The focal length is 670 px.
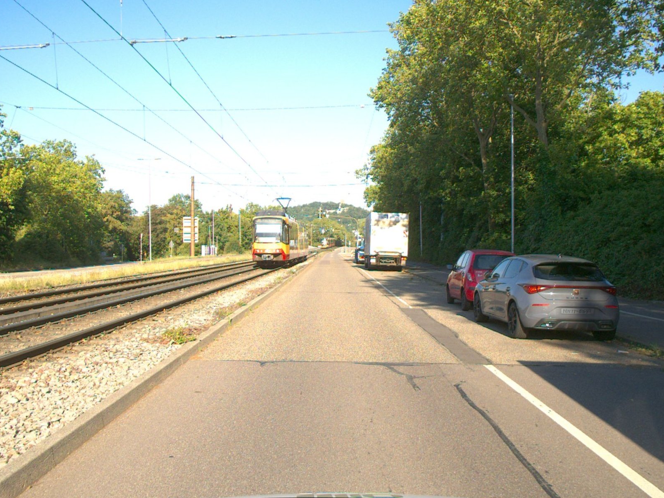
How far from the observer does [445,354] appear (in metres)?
9.82

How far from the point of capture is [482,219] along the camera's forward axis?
40.8 metres

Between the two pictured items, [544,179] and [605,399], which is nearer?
[605,399]

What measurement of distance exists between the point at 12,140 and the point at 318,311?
168ft

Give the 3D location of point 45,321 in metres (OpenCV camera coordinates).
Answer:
(-5.28, 1.27, 12.24)

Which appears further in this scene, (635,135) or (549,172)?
(635,135)

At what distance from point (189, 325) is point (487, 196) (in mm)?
30114

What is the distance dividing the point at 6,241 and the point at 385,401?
56694mm

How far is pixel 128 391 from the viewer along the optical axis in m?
6.26

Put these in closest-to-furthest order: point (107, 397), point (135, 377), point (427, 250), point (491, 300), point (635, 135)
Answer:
point (107, 397) → point (135, 377) → point (491, 300) → point (635, 135) → point (427, 250)

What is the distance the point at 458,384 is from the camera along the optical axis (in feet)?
24.6

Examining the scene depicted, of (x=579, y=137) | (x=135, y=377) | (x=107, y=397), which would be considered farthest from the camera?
(x=579, y=137)

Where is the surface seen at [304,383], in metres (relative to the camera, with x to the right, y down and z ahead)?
(-0.31, 1.45, 7.56)

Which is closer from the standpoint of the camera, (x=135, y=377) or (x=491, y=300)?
(x=135, y=377)

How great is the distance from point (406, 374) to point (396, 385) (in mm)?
609

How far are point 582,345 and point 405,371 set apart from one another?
4171 millimetres

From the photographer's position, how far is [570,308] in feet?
37.2

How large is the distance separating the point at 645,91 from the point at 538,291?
24.9 meters

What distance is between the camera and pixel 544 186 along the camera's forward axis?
2858 cm

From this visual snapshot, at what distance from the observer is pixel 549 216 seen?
28444 millimetres

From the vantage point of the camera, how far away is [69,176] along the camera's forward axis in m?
68.8

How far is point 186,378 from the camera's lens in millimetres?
7812

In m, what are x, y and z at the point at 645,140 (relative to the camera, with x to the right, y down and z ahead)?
(15.33, -5.06, 33.23)
